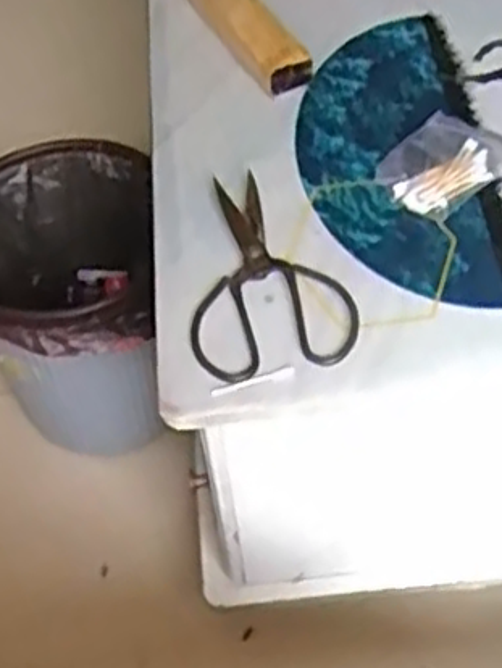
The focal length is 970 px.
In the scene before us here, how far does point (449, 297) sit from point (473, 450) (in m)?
0.139

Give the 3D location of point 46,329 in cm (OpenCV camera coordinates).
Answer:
(-18.6, -0.2, 89.2)

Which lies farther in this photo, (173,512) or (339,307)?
(173,512)

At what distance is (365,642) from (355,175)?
455 mm

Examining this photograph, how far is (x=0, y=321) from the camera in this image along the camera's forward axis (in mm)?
901

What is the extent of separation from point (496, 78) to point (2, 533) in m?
0.683

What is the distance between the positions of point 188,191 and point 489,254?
0.244 metres

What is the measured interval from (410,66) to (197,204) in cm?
25.0

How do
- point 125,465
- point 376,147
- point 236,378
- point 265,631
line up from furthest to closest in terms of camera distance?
1. point 125,465
2. point 265,631
3. point 376,147
4. point 236,378

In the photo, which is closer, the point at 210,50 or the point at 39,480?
the point at 210,50

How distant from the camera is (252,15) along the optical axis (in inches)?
35.24

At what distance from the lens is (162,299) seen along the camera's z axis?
0.708m

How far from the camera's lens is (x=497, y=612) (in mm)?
980

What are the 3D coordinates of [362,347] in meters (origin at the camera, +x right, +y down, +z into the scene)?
(0.077, 0.010, 0.674)

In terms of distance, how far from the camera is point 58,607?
97.8 centimetres

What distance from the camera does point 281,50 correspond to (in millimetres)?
868

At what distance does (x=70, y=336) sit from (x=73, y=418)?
18.6 cm

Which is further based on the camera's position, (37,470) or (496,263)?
(37,470)

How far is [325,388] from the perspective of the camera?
65.7 cm

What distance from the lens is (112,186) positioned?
1.056 metres

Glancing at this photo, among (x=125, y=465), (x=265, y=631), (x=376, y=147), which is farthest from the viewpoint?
(x=125, y=465)

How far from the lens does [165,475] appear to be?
3.450ft

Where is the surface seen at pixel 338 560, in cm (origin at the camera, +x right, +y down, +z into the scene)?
(7.9, 20.7, 86.3)
